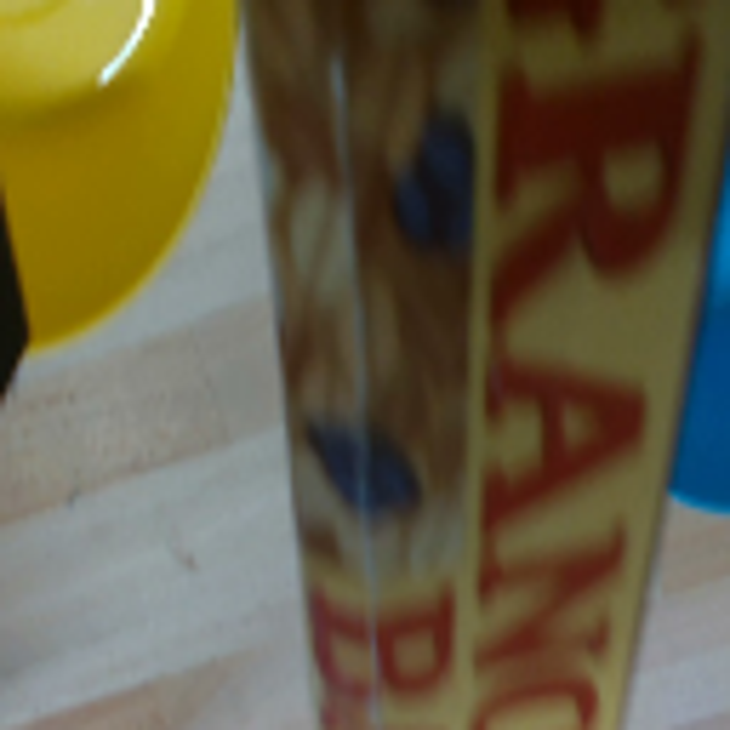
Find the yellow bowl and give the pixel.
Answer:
[99,145]

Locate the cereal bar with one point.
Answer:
(470, 373)

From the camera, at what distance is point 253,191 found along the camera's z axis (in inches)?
7.32

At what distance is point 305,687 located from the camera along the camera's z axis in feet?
0.919

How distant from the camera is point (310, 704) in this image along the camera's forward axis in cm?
28.5
